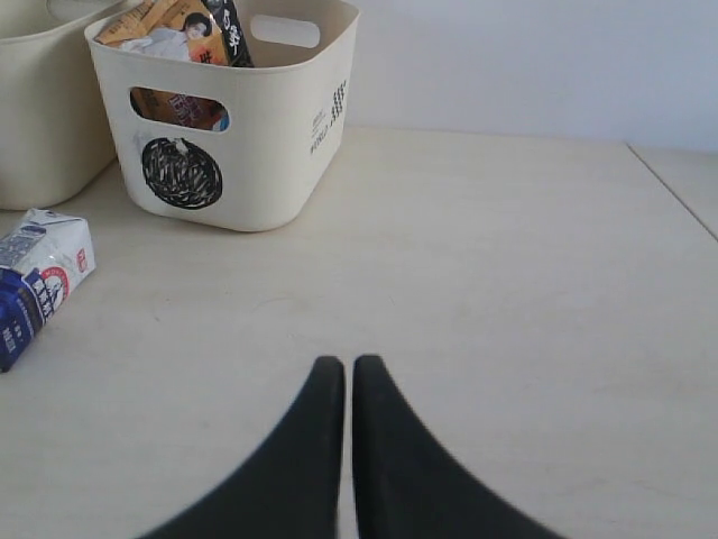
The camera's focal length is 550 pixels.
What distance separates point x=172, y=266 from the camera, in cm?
about 42 cm
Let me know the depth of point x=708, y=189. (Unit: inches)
about 24 in
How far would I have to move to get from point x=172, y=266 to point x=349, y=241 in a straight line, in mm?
about 142 mm
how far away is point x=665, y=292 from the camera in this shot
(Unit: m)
about 0.44 m
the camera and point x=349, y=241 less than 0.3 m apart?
no
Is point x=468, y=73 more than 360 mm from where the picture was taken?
yes
